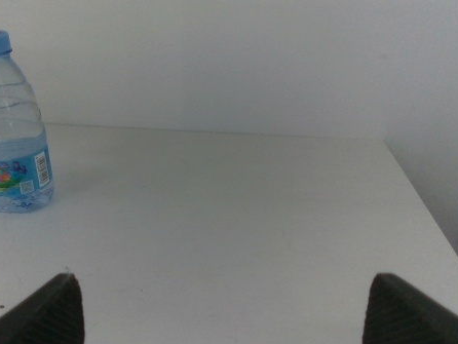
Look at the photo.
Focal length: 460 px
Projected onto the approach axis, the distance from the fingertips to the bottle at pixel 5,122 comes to 29 cm.
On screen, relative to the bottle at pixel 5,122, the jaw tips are lower.
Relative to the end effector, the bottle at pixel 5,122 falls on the left.
